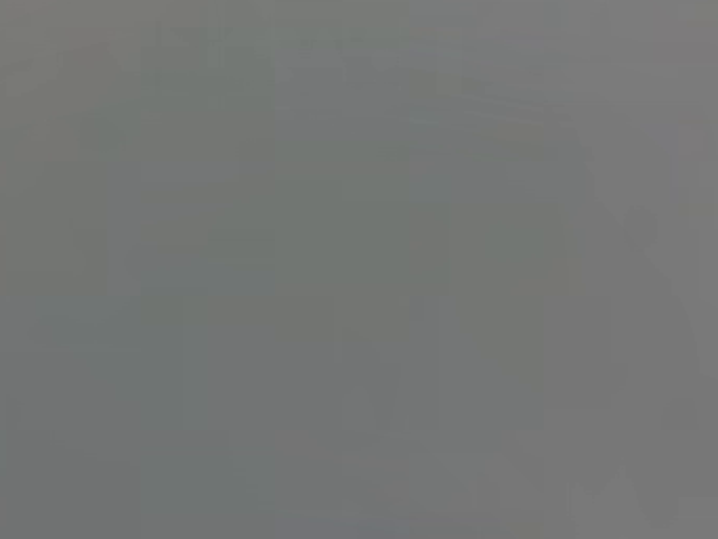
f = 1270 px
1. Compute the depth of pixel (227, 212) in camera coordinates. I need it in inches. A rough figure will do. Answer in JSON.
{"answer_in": 10}
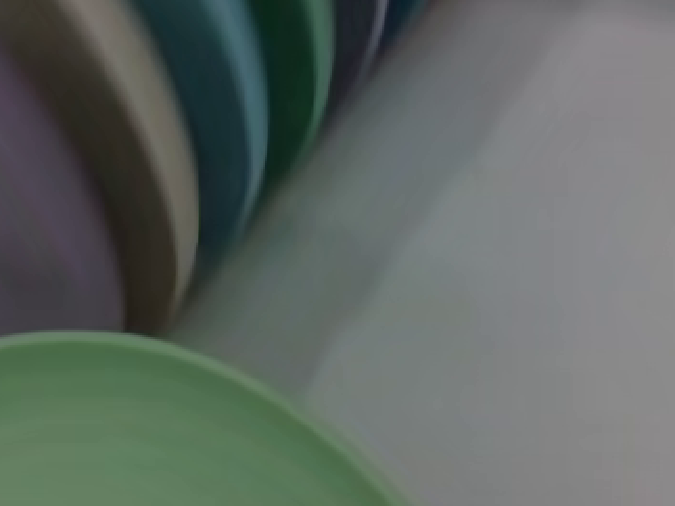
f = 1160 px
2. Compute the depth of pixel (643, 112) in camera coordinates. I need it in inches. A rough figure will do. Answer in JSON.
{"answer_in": 17}
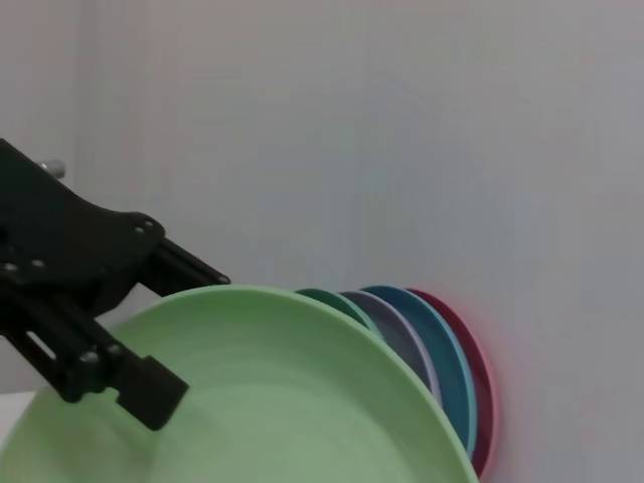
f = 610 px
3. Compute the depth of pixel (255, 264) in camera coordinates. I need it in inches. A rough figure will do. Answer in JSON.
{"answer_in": 28}
